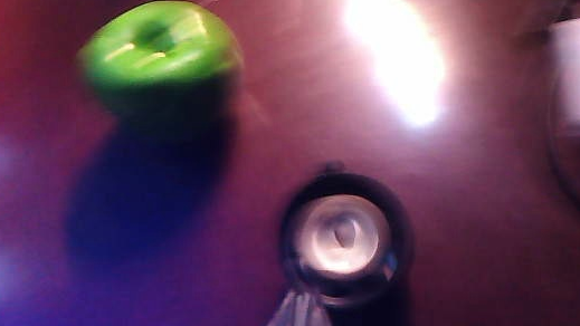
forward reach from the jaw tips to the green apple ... 7 in.
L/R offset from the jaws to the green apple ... Left: 4 in.
